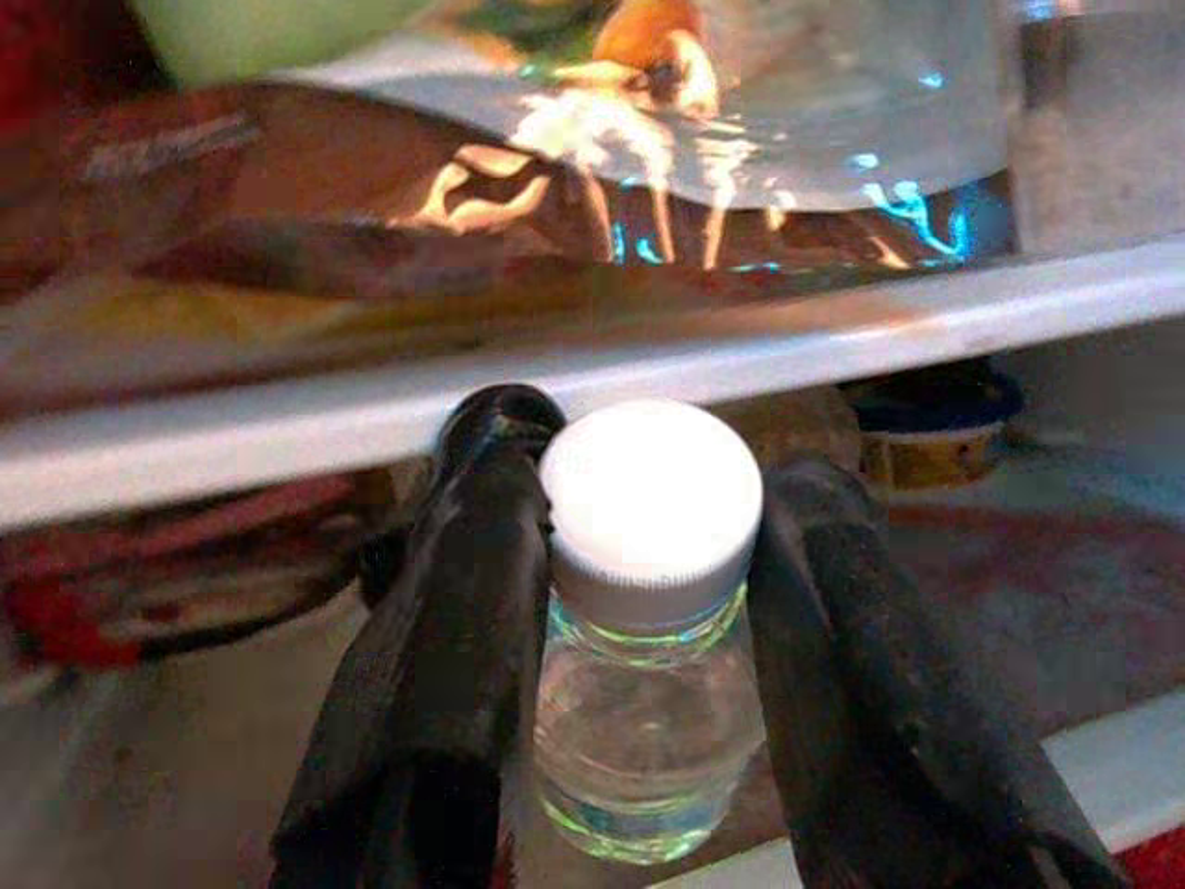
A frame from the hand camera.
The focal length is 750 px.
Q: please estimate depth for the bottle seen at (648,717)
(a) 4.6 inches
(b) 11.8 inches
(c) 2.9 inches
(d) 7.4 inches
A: a
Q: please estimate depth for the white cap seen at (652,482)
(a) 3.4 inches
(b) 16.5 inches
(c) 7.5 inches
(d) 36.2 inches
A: a
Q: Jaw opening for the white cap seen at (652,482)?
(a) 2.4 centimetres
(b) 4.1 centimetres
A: a
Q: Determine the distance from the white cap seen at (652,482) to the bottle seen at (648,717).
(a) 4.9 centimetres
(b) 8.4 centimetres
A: a
